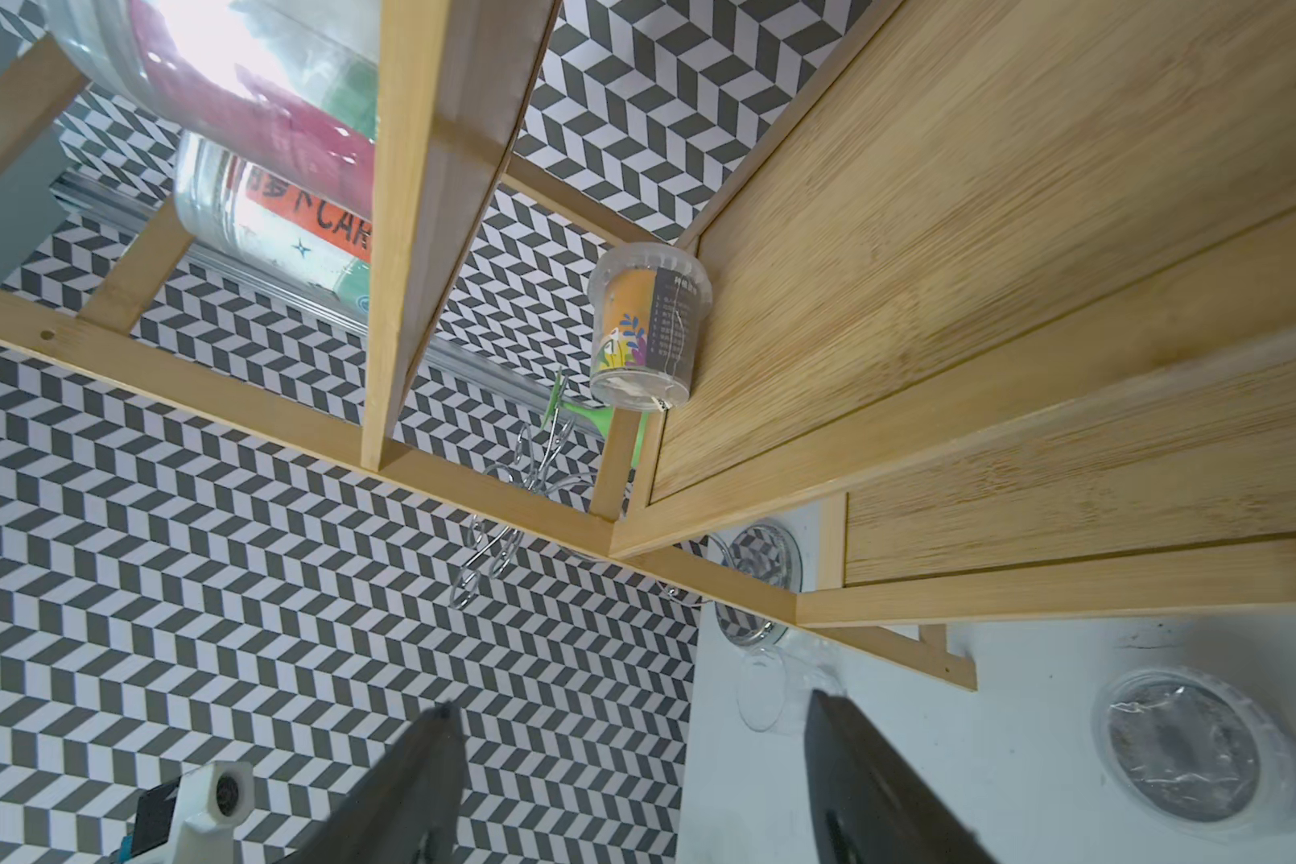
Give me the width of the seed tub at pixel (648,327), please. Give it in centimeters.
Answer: 5.3 centimeters
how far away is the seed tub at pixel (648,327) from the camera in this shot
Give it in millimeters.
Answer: 265 millimeters
